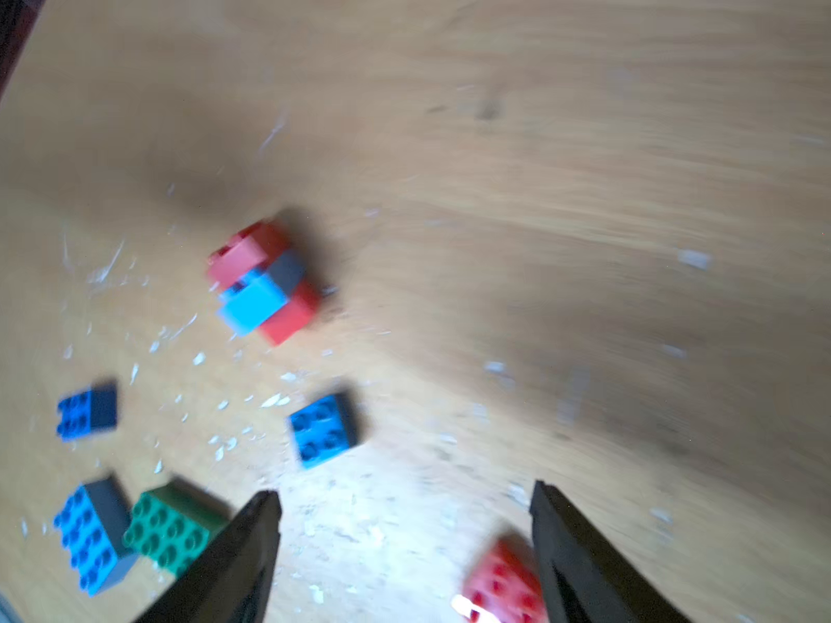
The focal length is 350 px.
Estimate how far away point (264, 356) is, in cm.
24.6
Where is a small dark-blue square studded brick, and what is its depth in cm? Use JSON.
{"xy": [323, 424], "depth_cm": 20.2}
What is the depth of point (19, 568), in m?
0.288
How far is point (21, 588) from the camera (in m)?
0.283
